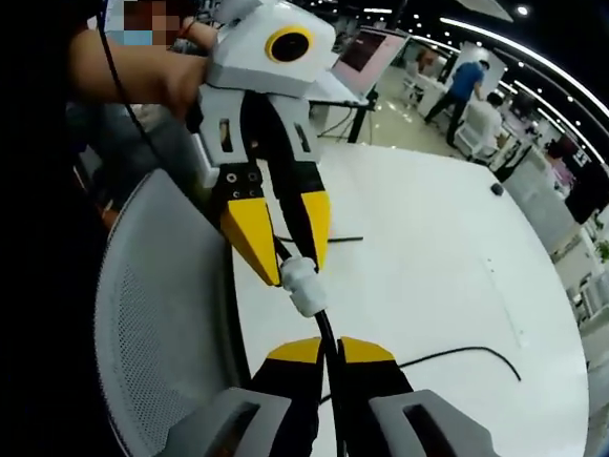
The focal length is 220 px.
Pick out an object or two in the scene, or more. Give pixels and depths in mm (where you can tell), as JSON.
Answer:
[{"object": "cable", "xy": [332, 358]}, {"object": "gland", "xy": [299, 276], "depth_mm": 119}]

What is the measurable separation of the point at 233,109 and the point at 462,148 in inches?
117.39

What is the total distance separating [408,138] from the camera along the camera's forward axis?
2.59 m

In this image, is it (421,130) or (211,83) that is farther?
(421,130)

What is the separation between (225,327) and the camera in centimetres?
31.3

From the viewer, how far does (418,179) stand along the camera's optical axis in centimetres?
60.6

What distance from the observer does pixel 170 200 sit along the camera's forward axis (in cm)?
27.9

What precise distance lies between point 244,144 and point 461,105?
3510 mm

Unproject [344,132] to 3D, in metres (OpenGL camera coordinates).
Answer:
(0.372, 0.911, -1.951)

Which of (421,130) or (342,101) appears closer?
(342,101)

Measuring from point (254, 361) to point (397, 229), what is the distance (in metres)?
0.39

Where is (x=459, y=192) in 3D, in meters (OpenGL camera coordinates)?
(0.526, 0.125, -0.619)

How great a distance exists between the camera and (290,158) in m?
0.14

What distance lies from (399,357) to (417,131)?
340.1cm

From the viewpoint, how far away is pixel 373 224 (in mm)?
458

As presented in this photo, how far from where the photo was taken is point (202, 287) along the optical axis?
12.04 inches

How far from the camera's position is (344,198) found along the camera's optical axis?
0.49 metres
